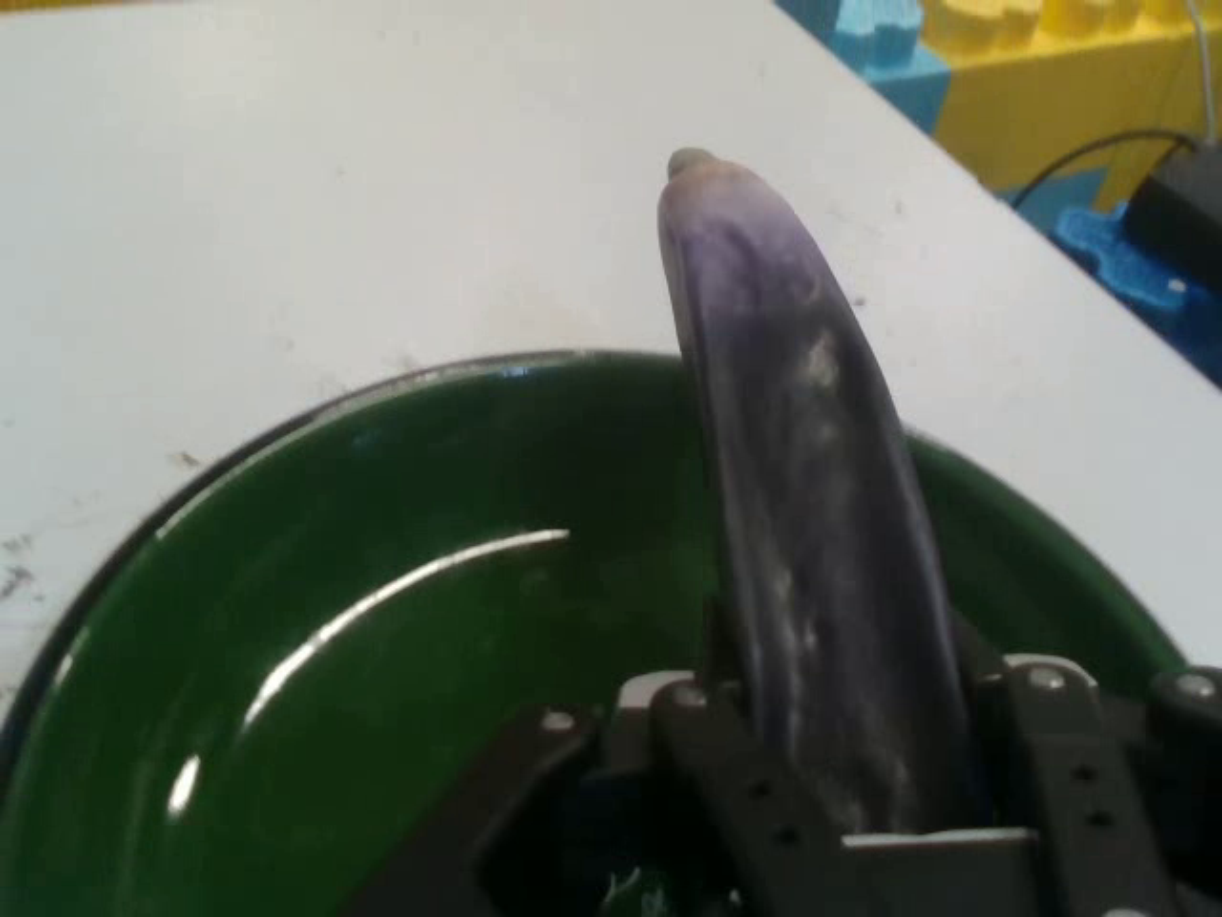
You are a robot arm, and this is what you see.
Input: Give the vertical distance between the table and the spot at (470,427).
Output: Its height is 1.0 inches.
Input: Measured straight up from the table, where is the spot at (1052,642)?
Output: Its height is 0.9 inches.
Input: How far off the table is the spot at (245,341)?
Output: Its height is 0.0 inches.
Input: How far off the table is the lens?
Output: It's 8.3 inches up.
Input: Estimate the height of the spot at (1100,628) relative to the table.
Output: Its height is 1.2 inches.
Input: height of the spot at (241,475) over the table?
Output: It's 1.3 inches up.
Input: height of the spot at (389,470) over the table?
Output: It's 0.9 inches up.
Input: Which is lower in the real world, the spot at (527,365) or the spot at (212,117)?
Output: It's the spot at (212,117).
